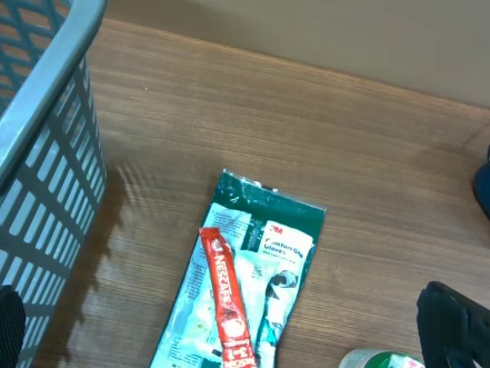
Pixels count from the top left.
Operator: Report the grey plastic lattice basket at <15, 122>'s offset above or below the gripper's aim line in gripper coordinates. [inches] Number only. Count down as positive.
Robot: -0.8
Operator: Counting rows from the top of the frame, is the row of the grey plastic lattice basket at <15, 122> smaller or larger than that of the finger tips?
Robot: smaller
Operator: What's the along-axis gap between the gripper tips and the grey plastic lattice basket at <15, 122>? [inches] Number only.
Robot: 3.6
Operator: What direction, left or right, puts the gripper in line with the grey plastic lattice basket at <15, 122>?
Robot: left
